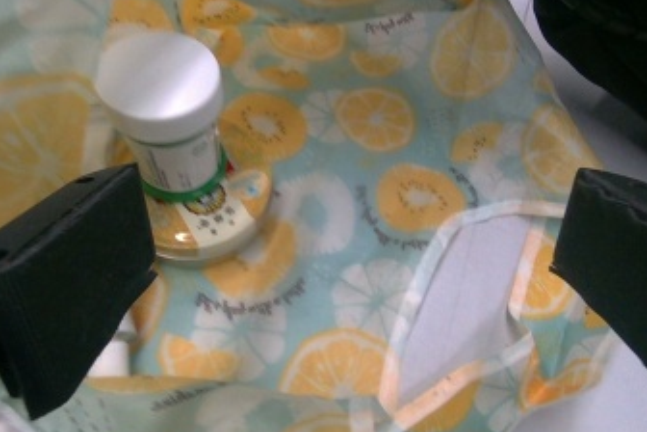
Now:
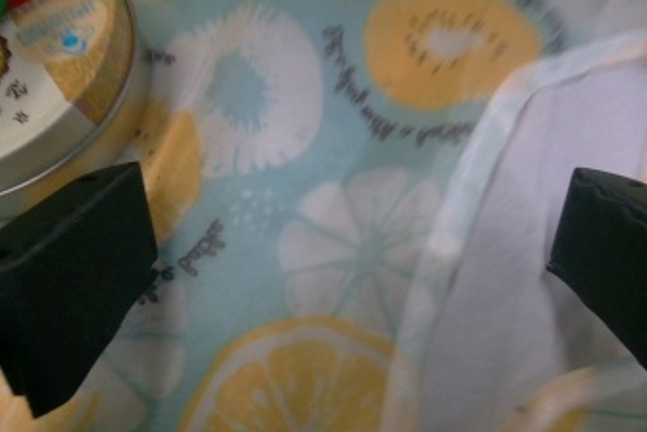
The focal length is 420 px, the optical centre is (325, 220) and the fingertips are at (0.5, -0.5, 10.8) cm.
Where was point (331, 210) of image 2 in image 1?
[358, 278]
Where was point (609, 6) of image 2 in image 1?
[499, 186]
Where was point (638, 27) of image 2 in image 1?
[514, 198]
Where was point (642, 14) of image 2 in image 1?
[516, 191]
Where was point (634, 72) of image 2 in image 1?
[513, 220]
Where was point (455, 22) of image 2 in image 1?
[422, 187]
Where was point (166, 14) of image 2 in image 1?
[276, 170]
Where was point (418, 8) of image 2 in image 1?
[404, 179]
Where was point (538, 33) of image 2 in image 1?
[464, 197]
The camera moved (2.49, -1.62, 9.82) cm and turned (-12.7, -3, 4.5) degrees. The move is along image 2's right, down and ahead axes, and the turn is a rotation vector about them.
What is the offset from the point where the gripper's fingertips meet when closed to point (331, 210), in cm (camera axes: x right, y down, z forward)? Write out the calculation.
In image 1: (358, 278)
Lens distortion: small
Without the rotation = (358, 278) rotated by (12.7, 3, -4.5) degrees = (381, 181)
Shift in x = 381 − 331 = 50 px
Pixels from centre = 381 − 325 = 56 px
Depth = (focal length × move right − pixels from centre × move ahead) ÷ shift = (420 × 2.49 − 56 × 9.82) ÷ 50 = (1045.8 − 549.92) ÷ 50 = 495.88 ÷ 50 = 9.9 cm
Right of the camera = (x − centre x) × depth ÷ focal length = (331 − 325) × 9.9 ÷ 420 = 0.1 cm
Down from the camera = (y − centre y) × depth ÷ focal length = (210 − 220) × 9.9 ÷ 420 = -0.2 cm
Offset = (right, down, depth) − fingertips = (0.1, -0.2, 9.9) − (0.5, -0.5, 10.8) = (-0.4, 0.3, -0.9) cm
Between the fingers? yes
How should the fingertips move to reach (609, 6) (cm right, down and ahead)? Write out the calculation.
In image 1: (499, 186)
Lens distortion: small
Without the rotation = (499, 186) rotated by (12.7, 3, -4.5) degrees = (527, 71)
Shift in x = 527 − 609 = -82 px
Pixels from centre = 527 − 325 = 202 px
Depth = (focal length × move right − pixels from centre × move ahead) ÷ shift = (420 × 2.49 − 202 × 9.82) ÷ (-82) = (1045.8 − 1983.64) ÷ (-82) = -937.84 ÷ (-82) = 11.4 cm
Right of the camera = (x − centre x) × depth ÷ focal length = (609 − 325) × 11.4 ÷ 420 = 7.7 cm
Down from the camera = (y − centre y) × depth ÷ focal length = (6 − 220) × 11.4 ÷ 420 = -5.8 cm
Offset = (right, down, depth) − fingertips = (7.7, -5.8, 11.4) − (0.5, -0.5, 10.8) = (7.2, -5.3, 0.6) cm
Between the fingers? no
